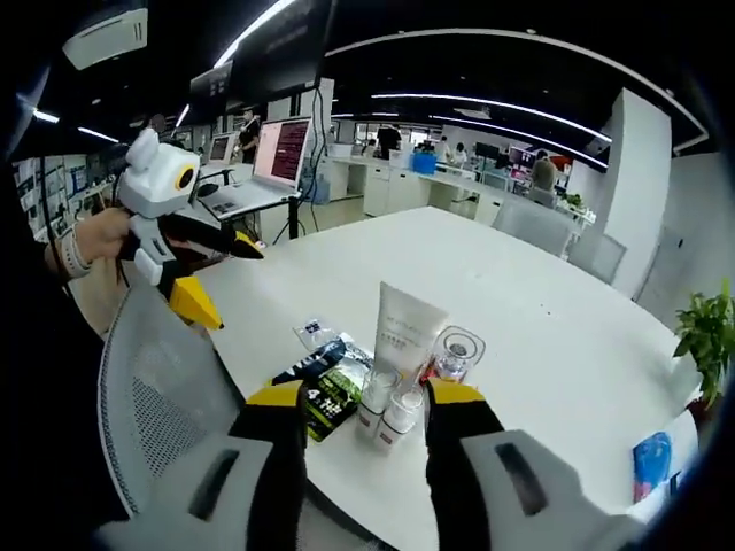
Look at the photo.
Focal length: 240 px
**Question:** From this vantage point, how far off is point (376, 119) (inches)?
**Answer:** Close to 201.6 inches.

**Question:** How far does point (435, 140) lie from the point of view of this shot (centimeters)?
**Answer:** Roughly 489.5 centimeters from the viewpoint.

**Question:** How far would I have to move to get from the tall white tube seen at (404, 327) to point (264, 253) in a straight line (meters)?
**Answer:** Somewhere around 0.534 meters.

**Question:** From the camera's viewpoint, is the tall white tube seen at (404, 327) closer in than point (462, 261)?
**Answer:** Yep

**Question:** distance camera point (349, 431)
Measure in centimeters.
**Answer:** 24.5 centimeters or so.

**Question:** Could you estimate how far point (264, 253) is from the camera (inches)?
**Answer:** Maybe 24.2 inches.

